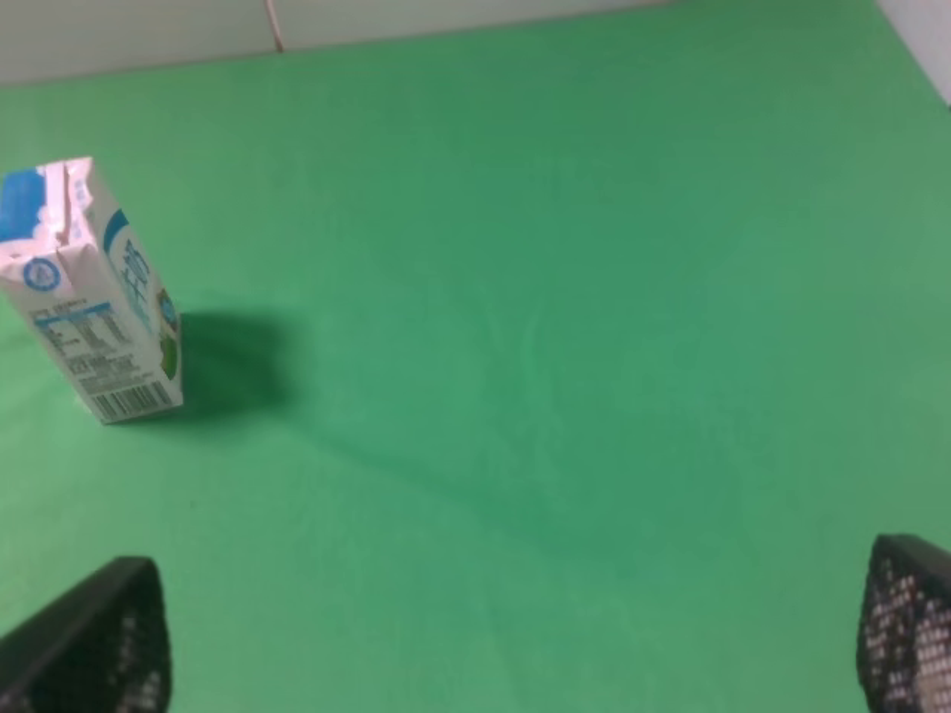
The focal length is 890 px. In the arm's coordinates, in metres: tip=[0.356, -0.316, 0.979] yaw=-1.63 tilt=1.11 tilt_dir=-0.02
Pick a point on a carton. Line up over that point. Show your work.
Carton: at (80, 278)
Going straight down, the gripper lands: below the image
Error right in the image ≈ -0.178 m
Error up in the image ≈ 0.217 m
Image right, in the arm's axes = (cos(yaw), sin(yaw)) = (cos(-1.63), sin(-1.63)) = (-0.059, -0.998)
Image up, in the arm's axes = (-sin(yaw), cos(yaw)) = (0.998, -0.059)
Move = error right · image right + error up · image up = -0.178 · (-0.059, -0.998) + 0.217 · (0.998, -0.059) = (0.227, 0.165) m
Goal = tip + move = (0.356, -0.316) + (0.227, 0.165) = (0.583, -0.151) m
Distance to move = √(0.227² + 0.165²) = 0.281 m
Lined up already (within 0.02 m)? 0.281 ≥ 0.02, so no
